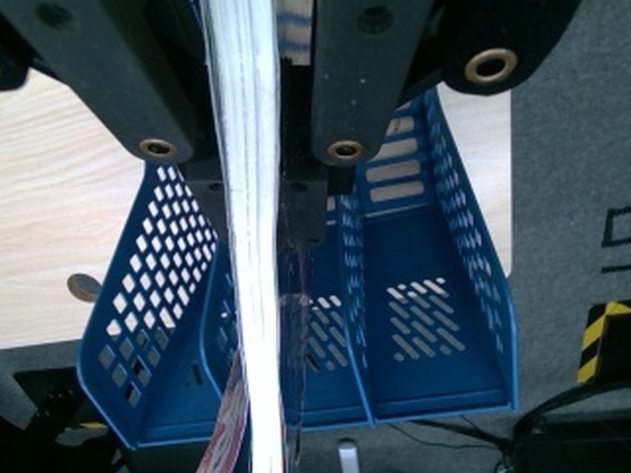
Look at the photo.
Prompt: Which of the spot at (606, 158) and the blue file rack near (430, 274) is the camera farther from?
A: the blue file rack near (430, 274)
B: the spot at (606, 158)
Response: B

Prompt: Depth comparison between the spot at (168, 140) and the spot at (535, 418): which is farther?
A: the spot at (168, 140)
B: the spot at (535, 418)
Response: B

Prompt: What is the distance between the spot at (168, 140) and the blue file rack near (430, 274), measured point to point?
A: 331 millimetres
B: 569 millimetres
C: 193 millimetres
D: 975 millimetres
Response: A

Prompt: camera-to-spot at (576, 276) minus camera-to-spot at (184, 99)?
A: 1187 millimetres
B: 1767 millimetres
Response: A

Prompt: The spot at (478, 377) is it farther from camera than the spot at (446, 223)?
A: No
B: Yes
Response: A

